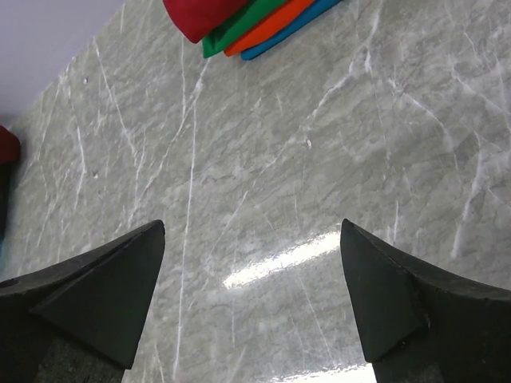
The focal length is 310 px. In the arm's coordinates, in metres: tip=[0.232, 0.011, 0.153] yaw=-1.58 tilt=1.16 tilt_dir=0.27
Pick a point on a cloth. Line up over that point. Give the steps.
Cloth: pixel (256, 51)
Going straight down, the gripper lands at: (350, 240)
Gap right in the image ~ -0.091 m
Gap up in the image ~ 0.213 m
Image right, in the arm's axes = (cos(yaw), sin(yaw)) = (cos(-1.58), sin(-1.58)) = (-0.009, -1.000)
Image up, in the arm's axes = (-sin(yaw), cos(yaw)) = (1.000, -0.009)
Move = gap right * image right + gap up * image up = -0.091 * (-0.009, -1.000) + 0.213 * (1.000, -0.009) = (0.214, 0.089) m
New position = tip + move = (0.232, 0.011) + (0.214, 0.089) = (0.446, 0.100) m
Distance to move = sqrt(0.214**2 + 0.089**2) = 0.232 m
Lined up already (within 0.02 m)? 0.232 >= 0.02, so no
